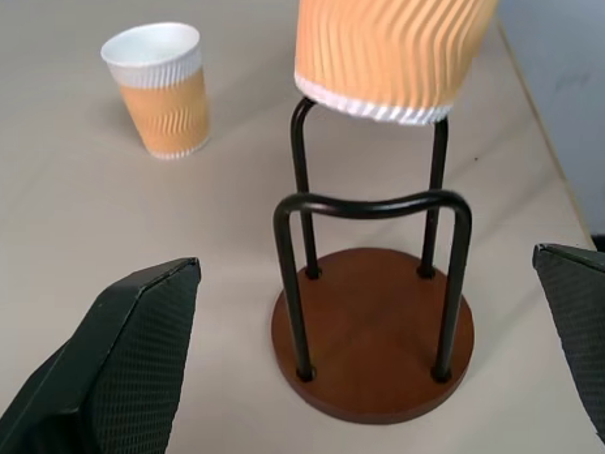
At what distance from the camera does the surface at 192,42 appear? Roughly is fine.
Roughly 15 in.
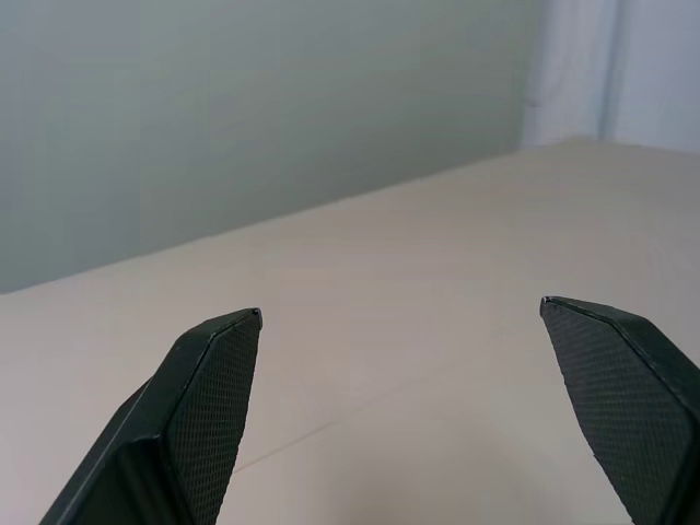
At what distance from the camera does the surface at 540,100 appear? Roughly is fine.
Roughly 39 in.
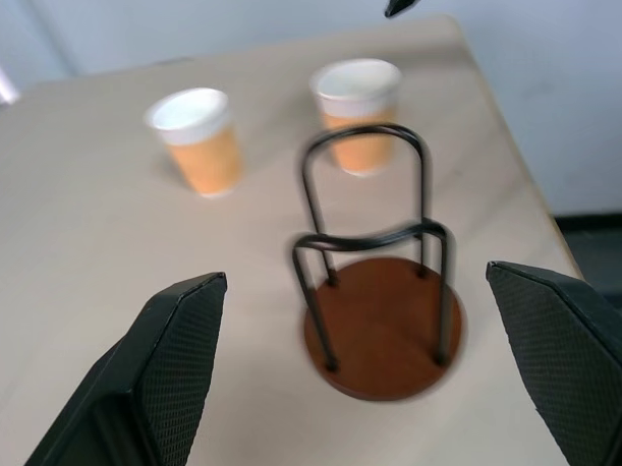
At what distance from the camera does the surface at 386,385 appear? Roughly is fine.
Roughly 9 in.
